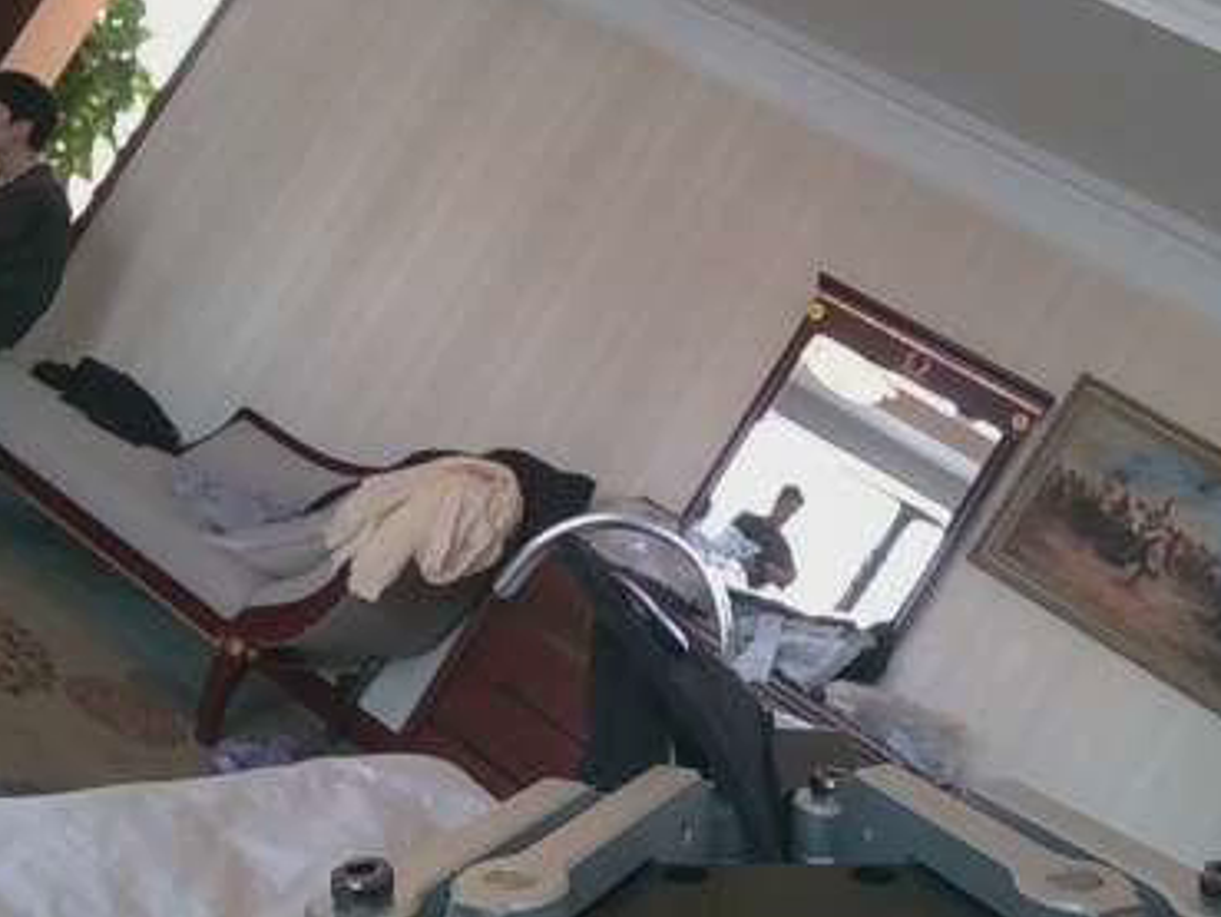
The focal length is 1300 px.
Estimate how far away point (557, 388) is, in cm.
399.1
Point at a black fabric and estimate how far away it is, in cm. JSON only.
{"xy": [100, 392], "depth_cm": 410.1}
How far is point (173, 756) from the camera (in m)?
3.02
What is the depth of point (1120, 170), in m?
3.53
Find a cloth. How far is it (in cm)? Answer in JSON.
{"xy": [448, 511], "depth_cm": 315.2}
